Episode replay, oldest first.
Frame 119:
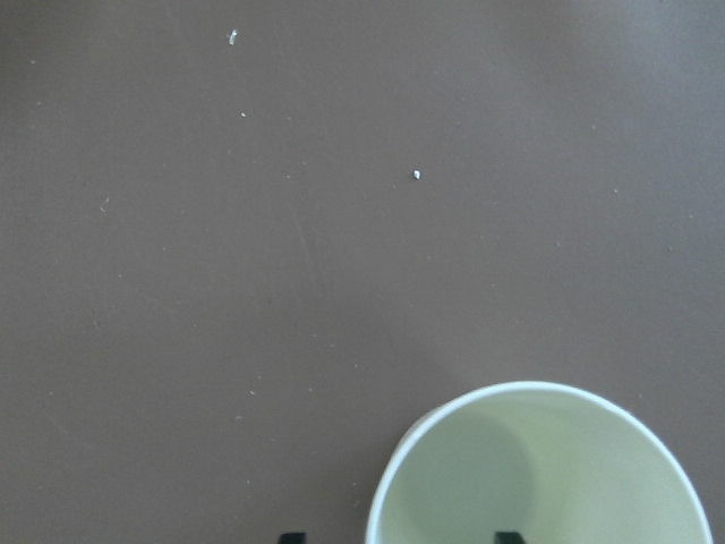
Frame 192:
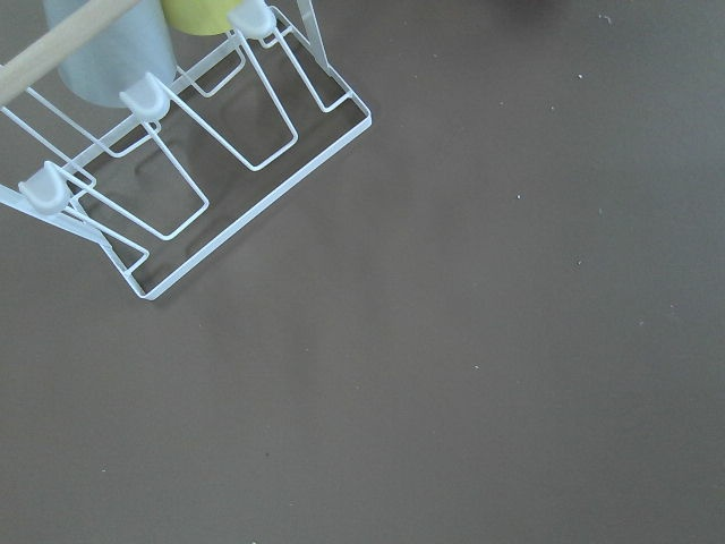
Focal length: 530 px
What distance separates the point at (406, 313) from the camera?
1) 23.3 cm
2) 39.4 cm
2) 39.4 cm

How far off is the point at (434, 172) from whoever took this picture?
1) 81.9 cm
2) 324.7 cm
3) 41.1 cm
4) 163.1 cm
3) 41.1 cm

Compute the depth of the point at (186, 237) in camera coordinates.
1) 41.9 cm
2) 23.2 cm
1) 41.9 cm

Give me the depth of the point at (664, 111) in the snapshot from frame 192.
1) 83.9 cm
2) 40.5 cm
2) 40.5 cm

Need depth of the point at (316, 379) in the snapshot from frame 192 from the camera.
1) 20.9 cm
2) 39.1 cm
2) 39.1 cm

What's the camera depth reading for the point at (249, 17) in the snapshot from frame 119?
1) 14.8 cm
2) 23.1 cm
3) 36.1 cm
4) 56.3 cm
2) 23.1 cm

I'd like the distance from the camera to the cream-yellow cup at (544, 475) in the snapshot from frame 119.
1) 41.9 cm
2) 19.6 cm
2) 19.6 cm

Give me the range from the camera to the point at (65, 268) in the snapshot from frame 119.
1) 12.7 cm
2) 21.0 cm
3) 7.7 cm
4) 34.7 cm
2) 21.0 cm

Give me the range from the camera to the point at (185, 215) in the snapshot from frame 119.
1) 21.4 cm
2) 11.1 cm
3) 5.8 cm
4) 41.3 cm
1) 21.4 cm

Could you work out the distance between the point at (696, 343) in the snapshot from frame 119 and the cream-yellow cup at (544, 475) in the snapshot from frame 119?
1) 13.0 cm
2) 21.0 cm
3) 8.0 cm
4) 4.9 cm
3) 8.0 cm

